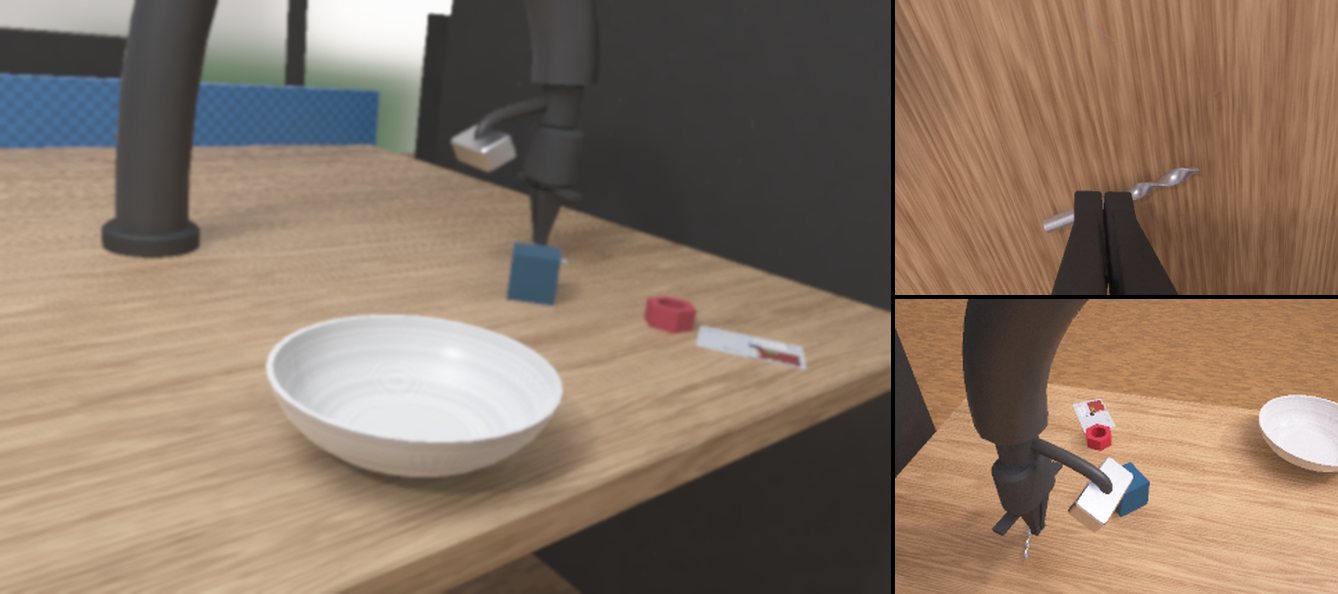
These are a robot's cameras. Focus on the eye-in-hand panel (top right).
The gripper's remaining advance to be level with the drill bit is 15 mm.
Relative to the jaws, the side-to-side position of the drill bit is 14 mm to the right.
